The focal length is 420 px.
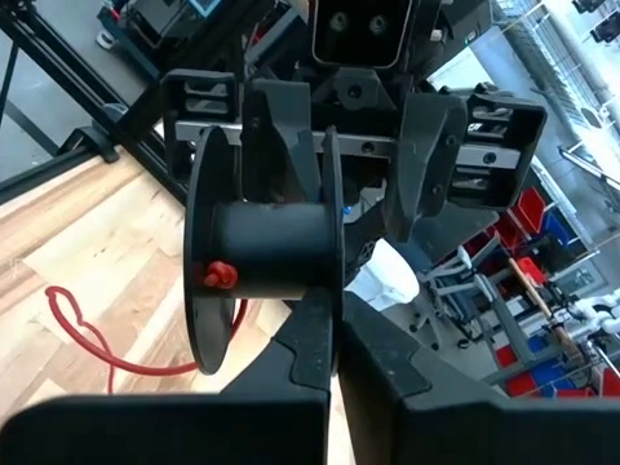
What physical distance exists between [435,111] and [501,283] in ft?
14.04

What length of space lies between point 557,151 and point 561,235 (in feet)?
3.18

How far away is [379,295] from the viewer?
1.87 meters

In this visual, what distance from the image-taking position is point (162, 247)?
540 millimetres

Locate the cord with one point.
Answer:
(217,274)

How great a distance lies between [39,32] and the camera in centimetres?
58.3

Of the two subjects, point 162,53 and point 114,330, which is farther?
point 162,53

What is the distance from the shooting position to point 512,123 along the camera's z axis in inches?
8.06

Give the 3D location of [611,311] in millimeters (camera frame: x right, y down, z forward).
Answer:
(2129, 563, 3010)

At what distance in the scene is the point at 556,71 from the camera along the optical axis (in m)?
4.33

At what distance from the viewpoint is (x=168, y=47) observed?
94.69 inches

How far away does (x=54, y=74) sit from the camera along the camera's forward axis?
56.3 centimetres

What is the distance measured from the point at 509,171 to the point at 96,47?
2.51 meters

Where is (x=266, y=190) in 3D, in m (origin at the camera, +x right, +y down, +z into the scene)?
(-0.020, -0.019, 0.193)

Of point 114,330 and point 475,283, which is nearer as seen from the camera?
point 114,330

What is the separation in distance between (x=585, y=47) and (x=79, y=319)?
4978 millimetres

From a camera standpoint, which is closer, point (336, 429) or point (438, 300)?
point (336, 429)

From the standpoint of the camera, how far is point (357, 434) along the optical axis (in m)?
0.08
